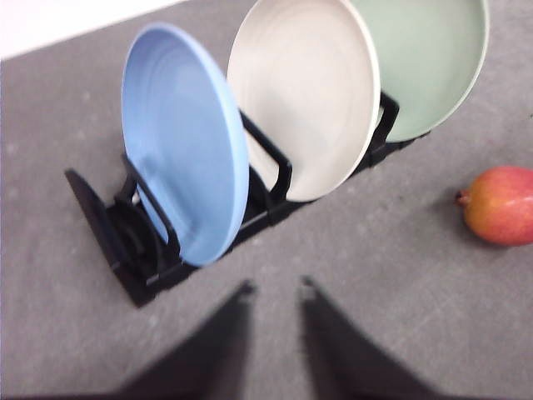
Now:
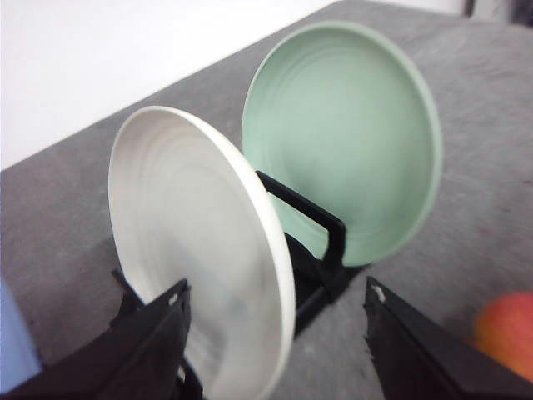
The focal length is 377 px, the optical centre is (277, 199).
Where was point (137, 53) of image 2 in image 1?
out of view
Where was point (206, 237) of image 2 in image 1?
[304, 90]
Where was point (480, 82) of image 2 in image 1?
[517, 33]
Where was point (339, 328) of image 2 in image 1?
[372, 183]
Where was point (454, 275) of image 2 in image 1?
[460, 165]
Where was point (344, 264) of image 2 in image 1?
[386, 139]
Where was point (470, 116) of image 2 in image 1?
[503, 58]
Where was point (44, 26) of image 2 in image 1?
out of view
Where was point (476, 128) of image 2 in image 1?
[505, 69]
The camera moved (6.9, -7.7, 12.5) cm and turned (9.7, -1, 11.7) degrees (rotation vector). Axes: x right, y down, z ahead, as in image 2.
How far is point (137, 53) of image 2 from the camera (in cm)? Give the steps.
Same point in image 1: out of view, so can't triangulate
Depth by eye ≈ 60.2 cm
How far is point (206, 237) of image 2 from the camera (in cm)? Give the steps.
Same point in image 1: (304, 90)
Lens distortion: small
Corrected for the turn = (304, 90) rotated by (-9.7, 1, -11.7) degrees = (294, 152)
Shift in x = 294 − 206 = 88 px
Pixels from centre = 294 − 277 = 17 px
Depth = (focal length × move right − pixels from centre × move ahead) ÷ shift = (377 × 6.9 − 17 × 12.5) ÷ 88 = (2601.3 − 212.5) ÷ 88 = 2388.8 ÷ 88 = 27.1 cm
